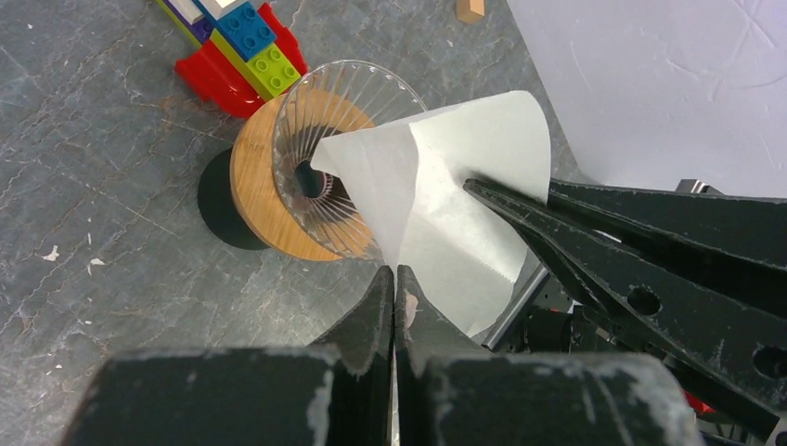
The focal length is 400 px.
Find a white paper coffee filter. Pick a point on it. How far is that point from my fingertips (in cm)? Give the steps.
Where the fingertips would meet: at (394, 274), depth ~ 14.9 cm
White paper coffee filter: at (456, 203), depth ~ 16.1 cm
Forward = object depth - fingertip depth = 16.1 - 14.9 = 1.2 cm
Right of the fingertips ~ 2.5 cm
Down from the fingertips ~ -2.7 cm
Total distance = sqrt(forward**2 + right**2 + down**2) = sqrt(1.2**2 + 2.5**2 + (-2.7)**2) = 3.9 cm
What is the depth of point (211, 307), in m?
0.327
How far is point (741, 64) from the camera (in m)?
0.483
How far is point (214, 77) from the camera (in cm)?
31.6
